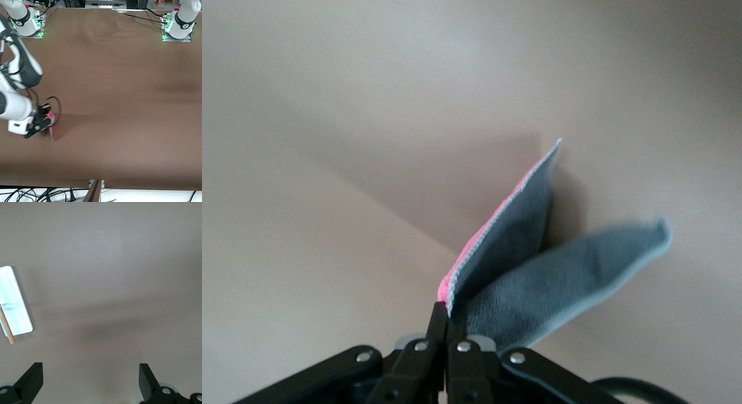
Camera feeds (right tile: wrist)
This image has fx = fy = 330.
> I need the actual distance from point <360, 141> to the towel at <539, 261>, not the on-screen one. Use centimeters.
23.8 centimeters
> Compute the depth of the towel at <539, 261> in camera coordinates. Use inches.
9.3 inches
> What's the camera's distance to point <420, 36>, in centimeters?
32.8 centimeters
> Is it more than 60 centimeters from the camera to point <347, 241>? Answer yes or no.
no
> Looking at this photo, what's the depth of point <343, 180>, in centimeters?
37.0 centimeters
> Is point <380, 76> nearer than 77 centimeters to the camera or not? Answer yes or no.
yes
